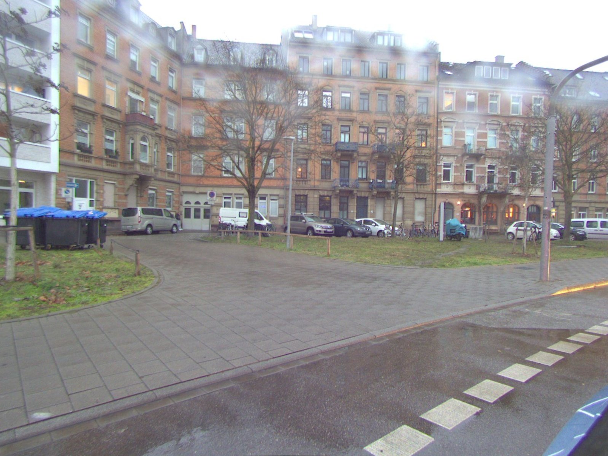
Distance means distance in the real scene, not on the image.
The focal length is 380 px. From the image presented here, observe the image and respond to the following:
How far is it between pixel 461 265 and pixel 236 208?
79.1 ft

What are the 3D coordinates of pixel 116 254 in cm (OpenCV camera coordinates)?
(-663, 88, 1307)

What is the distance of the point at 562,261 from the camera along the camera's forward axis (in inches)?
571

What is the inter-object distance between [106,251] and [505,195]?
40.4 metres

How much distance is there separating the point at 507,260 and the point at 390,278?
706 cm

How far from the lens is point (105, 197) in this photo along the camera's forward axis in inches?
1104

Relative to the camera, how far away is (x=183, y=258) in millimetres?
12075

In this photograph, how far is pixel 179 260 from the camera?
1154 cm

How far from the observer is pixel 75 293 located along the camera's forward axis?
21.1 feet

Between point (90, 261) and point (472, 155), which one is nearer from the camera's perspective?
point (90, 261)

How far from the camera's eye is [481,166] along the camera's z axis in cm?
4127

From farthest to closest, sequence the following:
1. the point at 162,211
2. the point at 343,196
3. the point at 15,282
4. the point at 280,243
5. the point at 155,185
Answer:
1. the point at 343,196
2. the point at 155,185
3. the point at 162,211
4. the point at 280,243
5. the point at 15,282

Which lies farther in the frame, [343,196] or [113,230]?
[343,196]

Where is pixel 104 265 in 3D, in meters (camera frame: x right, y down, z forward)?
(-5.49, 0.98, 10.14)

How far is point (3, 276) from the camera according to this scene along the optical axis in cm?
711

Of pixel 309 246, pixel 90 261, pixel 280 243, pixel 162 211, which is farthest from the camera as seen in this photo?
pixel 162 211

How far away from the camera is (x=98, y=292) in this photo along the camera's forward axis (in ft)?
22.0

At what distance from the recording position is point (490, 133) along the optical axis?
4130 cm

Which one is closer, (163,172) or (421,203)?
(163,172)

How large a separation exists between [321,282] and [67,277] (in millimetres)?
5230

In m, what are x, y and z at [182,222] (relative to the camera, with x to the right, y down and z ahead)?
(-11.97, -0.48, 36.62)

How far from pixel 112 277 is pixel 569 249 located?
2171 cm

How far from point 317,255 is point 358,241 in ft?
27.5
